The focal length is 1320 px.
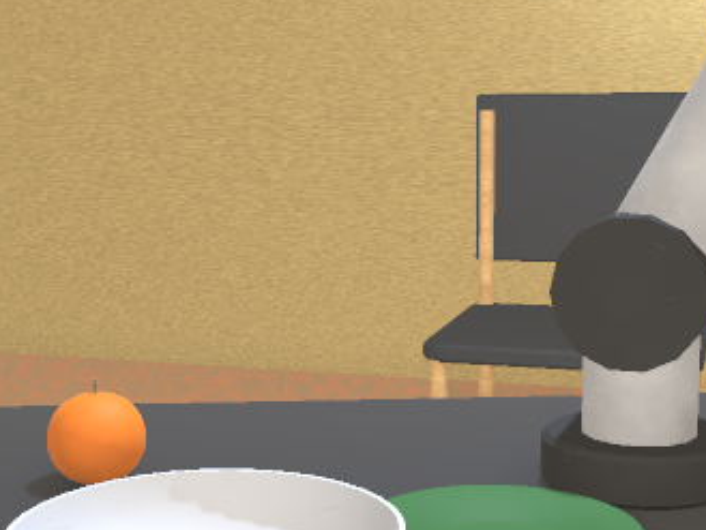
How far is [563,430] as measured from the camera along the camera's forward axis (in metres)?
0.891

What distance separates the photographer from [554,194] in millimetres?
2414

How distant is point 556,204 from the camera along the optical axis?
241.5 cm

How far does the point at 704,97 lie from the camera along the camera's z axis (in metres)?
0.816

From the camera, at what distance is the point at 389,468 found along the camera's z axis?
3.032 ft

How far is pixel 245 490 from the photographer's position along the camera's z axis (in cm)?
72.2

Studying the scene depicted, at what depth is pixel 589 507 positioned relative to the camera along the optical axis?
79.4cm

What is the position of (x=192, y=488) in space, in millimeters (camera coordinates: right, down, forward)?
(-89, 123, 721)

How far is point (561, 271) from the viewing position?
0.837 m

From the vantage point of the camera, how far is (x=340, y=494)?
0.698 meters
